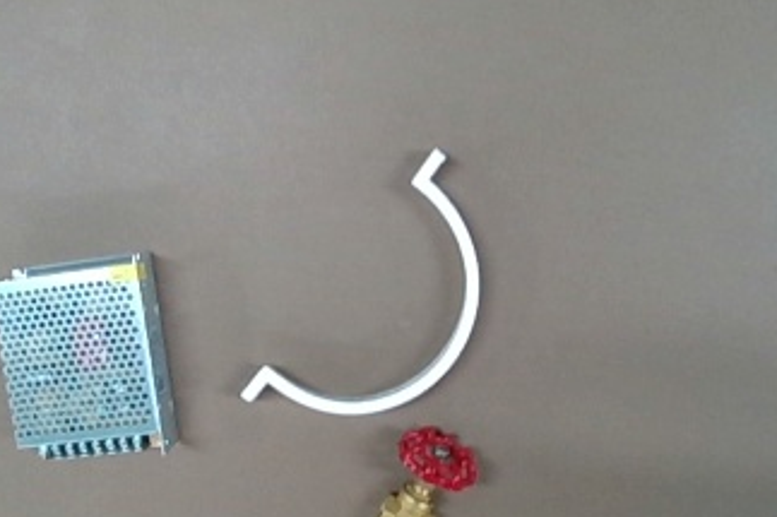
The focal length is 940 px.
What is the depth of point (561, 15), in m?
0.569
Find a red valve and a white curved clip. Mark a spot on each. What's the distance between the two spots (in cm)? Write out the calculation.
Red valve: pixel (436, 458), depth ≈ 57.5 cm
White curved clip: pixel (347, 407), depth ≈ 59.0 cm
Difference across the image ≈ 6.2 cm
Depth difference = 59.0 - 57.5 = 1.5 cm
Straight-line distance = sqrt(difference across the image^2 + depth difference^2) = sqrt(6.2^2 + 1.5^2) = 6.4 cm
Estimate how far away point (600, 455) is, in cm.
59.8
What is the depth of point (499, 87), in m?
0.578
